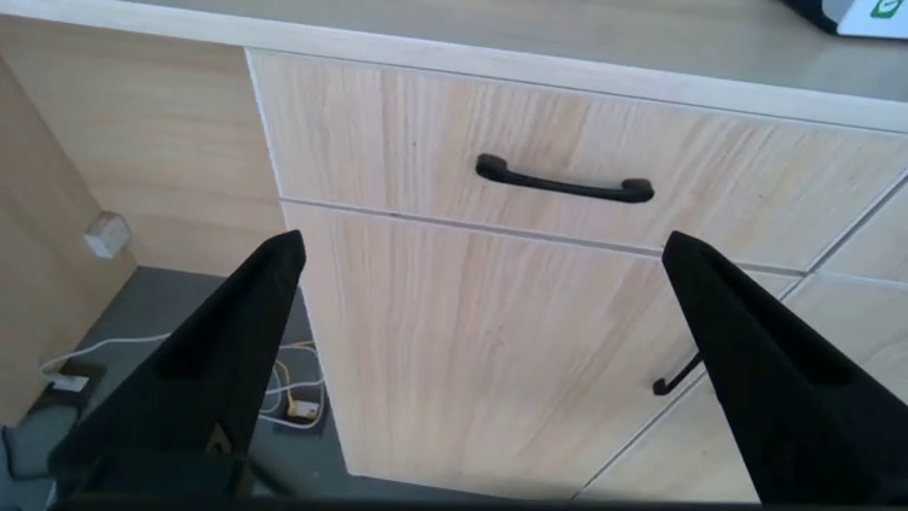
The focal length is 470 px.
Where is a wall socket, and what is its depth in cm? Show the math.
Position in the image: (108, 234)
Edge pixels: (94, 250), (122, 218)
Size in pixels = √((122 − 94)² + (250 − 218)²) = 43 px
Actual size ≈ 9.7 cm
Distance = focal length × actual size ÷ size in pixels = 470 × 9.7 ÷ 43 = 106.0 cm
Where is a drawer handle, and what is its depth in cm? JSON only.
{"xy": [634, 192], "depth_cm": 32.3}
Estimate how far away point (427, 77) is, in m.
0.285
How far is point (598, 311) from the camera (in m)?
0.447
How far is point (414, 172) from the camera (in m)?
0.343
